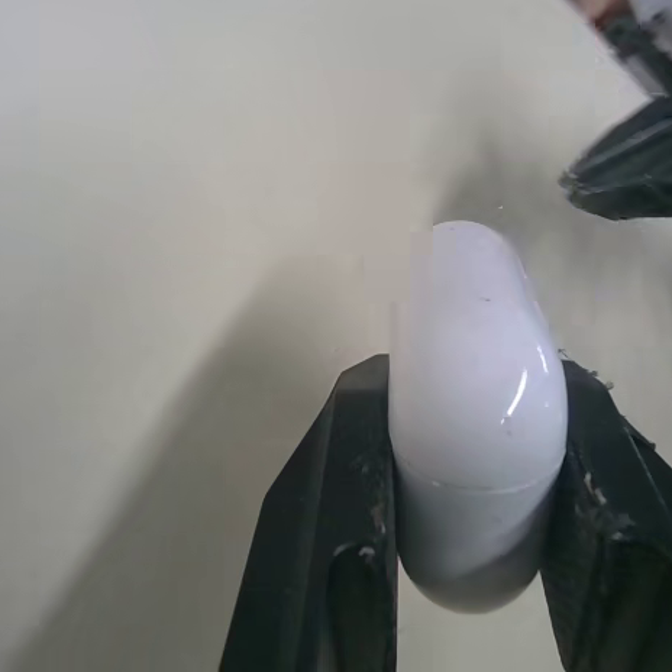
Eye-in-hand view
Can you estimate how long the closed earbud case is in cm? Reply in plain English. It's about 5.1 cm long.
What's the depth to the closed earbud case in cm? Reply in plain English. About 5.9 cm from the camera.
need width of the closed earbud case
Give it in cm. Reply in plain English. About 2.0 cm, judging by the image.
